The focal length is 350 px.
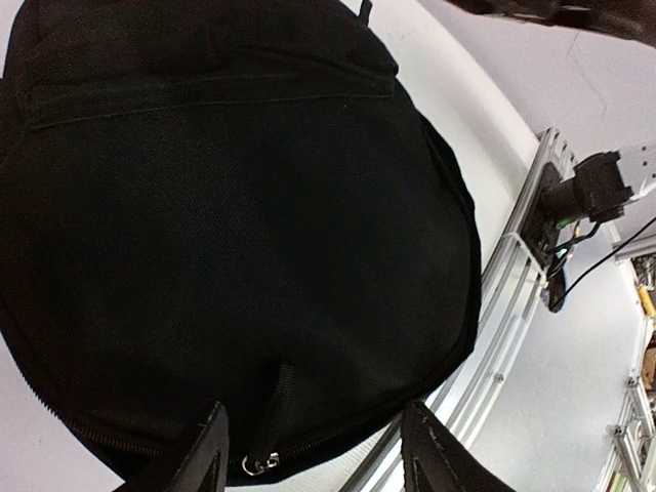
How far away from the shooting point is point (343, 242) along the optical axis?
0.19 meters

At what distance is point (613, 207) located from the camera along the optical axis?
1.075ft

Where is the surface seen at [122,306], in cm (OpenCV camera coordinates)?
(-8.2, 2.8, 12.8)

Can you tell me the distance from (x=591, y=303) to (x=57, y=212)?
706 mm

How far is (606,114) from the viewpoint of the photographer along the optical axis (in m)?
0.43

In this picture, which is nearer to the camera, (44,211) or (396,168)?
(44,211)

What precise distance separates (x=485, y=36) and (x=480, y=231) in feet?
1.21

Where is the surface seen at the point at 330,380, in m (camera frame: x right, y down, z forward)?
(0.006, 0.070, 0.164)

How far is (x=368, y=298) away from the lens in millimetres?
185

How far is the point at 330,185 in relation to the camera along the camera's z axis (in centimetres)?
19.1

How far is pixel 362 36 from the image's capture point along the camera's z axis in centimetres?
20.4

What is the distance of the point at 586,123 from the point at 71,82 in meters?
0.70

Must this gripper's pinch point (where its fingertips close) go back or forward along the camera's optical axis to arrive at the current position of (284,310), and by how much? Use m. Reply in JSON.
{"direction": "forward", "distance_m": 0.070}

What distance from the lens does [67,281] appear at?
0.12 m

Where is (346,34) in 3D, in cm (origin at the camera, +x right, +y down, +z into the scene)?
(1.8, -13.3, 20.0)

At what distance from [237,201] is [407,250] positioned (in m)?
0.10

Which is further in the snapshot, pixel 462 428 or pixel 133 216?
pixel 462 428

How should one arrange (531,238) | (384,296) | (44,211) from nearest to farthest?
(44,211) < (384,296) < (531,238)

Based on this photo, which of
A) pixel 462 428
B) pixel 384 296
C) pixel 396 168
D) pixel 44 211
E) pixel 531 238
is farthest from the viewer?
pixel 531 238

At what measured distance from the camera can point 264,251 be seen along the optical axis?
0.17 m

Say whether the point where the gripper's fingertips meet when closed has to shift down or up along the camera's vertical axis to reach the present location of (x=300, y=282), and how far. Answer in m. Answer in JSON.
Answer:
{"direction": "up", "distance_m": 0.031}

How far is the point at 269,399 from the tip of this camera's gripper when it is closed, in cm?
6.5

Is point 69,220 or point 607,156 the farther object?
point 607,156

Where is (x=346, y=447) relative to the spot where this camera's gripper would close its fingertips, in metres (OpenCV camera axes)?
(0.014, 0.055, 0.064)

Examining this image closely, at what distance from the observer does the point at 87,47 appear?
126 mm

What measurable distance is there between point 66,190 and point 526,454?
0.54 m

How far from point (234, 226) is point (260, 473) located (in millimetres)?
117
